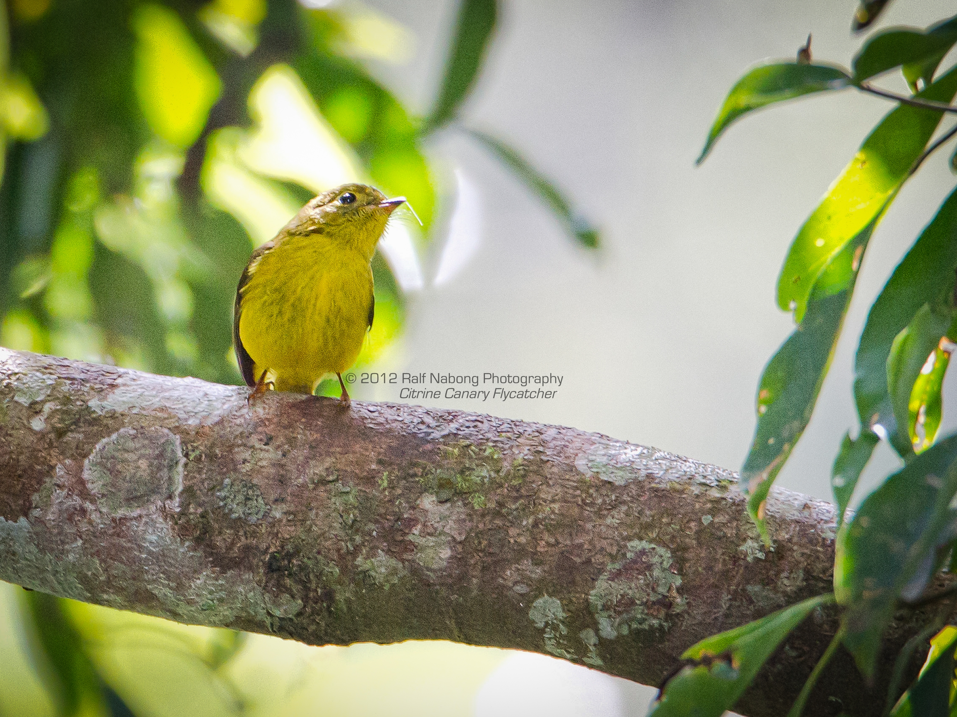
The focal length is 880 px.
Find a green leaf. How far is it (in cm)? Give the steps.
Location: (796, 379)
Endpoints: (748, 510), (871, 226)
Size in pixels = √((871 − 748)² + (510 − 226)²) = 309 px
Actual size ≈ 10.5 cm
Distance from the camera = focal length × actual size / size in pixels = 880 × 10.5 / 309 = 29.9 cm
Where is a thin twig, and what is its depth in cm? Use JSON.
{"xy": [918, 101], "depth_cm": 28.3}
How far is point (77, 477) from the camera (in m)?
0.376
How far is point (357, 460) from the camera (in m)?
0.376
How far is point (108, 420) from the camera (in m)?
0.388
